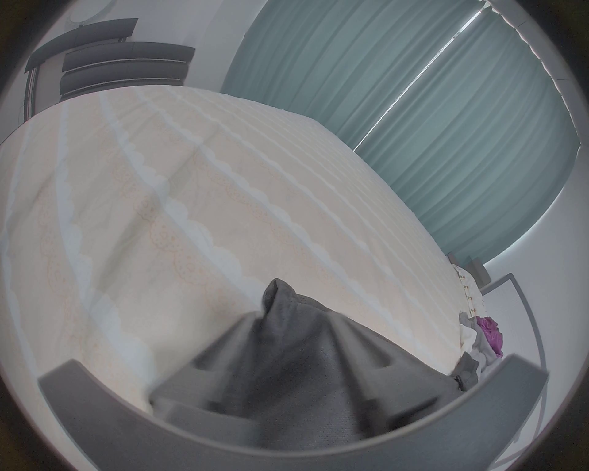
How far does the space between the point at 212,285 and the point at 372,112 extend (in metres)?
1.423

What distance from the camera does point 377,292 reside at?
17.8cm

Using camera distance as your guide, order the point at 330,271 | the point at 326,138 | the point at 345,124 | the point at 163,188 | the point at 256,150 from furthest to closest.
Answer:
the point at 345,124 > the point at 326,138 > the point at 256,150 > the point at 330,271 > the point at 163,188

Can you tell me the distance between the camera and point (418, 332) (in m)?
0.179

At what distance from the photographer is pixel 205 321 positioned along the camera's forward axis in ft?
0.251

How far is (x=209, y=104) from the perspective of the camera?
0.837 ft

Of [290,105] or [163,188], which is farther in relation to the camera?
[290,105]

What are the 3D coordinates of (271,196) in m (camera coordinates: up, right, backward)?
(0.043, -0.025, -0.174)

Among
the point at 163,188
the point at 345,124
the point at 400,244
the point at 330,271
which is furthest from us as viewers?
the point at 345,124

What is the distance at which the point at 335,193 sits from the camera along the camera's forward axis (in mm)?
276

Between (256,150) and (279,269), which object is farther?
(256,150)

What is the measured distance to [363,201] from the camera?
13.61 inches

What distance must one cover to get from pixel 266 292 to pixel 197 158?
0.156m

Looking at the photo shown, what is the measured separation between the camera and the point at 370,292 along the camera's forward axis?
6.70 inches

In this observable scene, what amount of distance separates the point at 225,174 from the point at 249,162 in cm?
4.9

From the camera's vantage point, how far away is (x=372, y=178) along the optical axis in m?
0.639

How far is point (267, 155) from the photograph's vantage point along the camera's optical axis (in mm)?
228

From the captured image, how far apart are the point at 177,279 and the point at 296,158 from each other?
27.7 centimetres

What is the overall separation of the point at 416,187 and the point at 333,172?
3.741 ft

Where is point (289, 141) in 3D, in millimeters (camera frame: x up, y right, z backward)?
(212, -10, -329)

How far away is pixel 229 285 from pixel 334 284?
0.320ft

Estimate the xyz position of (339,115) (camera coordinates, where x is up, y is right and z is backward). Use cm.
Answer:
(95.3, 35.9, -104.8)
